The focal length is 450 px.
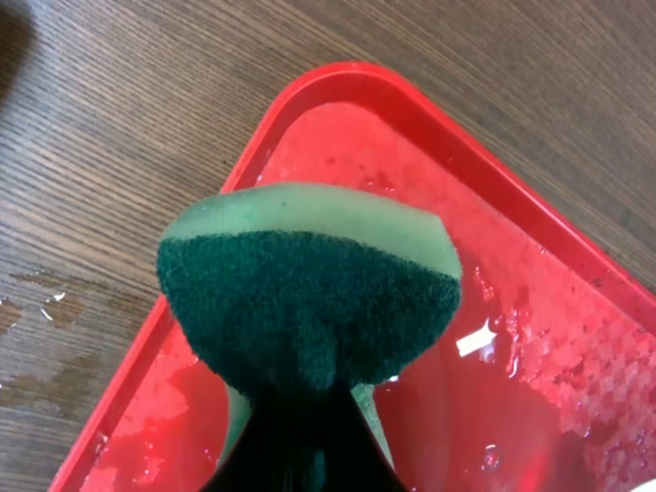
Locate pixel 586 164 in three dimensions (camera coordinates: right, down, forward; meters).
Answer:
(0.157, -0.049, 0.275)

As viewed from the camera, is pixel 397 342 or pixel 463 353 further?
pixel 463 353

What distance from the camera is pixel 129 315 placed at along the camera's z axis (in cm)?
18.3

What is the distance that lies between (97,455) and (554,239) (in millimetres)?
259

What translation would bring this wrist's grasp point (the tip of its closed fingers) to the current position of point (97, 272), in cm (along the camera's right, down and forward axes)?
(-8.9, -2.3, 8.2)

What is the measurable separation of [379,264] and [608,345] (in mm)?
287

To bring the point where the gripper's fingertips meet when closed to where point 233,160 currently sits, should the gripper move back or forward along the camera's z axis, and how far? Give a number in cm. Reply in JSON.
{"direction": "forward", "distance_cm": 9.7}

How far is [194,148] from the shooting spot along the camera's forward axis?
0.18 meters

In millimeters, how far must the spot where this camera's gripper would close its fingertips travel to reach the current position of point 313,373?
17

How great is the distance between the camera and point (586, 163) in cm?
27.5

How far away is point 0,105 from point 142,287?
0.280ft

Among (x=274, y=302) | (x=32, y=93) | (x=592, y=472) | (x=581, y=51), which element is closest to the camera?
(x=274, y=302)

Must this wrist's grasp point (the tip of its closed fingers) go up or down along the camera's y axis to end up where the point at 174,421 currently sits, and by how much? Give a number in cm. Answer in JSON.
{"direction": "down", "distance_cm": 4.5}

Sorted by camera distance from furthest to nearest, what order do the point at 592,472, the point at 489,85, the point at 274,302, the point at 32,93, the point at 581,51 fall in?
the point at 592,472 > the point at 581,51 > the point at 489,85 > the point at 32,93 > the point at 274,302

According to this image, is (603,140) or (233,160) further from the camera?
(603,140)

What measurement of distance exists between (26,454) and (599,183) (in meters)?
0.34

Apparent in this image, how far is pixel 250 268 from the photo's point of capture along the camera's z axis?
81 millimetres

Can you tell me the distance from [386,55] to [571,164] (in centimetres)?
13.7

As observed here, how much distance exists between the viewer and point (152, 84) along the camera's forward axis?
176 mm

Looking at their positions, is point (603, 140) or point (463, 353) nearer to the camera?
point (463, 353)

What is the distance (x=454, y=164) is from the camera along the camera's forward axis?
228 millimetres

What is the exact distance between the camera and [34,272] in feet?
0.55

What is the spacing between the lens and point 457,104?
0.23m

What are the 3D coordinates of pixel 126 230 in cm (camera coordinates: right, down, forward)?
(-8.3, -0.6, 17.9)

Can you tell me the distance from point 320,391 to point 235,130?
13.9cm

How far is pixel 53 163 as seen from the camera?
6.52 inches

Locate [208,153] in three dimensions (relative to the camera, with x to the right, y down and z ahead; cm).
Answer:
(-5.1, -3.9, 18.8)
